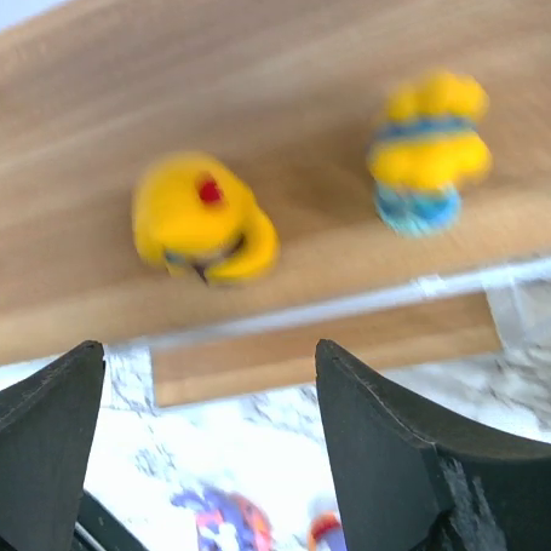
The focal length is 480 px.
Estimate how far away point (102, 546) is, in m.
0.431
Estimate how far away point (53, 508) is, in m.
0.106
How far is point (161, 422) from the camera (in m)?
0.439
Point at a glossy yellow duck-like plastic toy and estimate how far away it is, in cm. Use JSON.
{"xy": [426, 150], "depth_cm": 12.2}
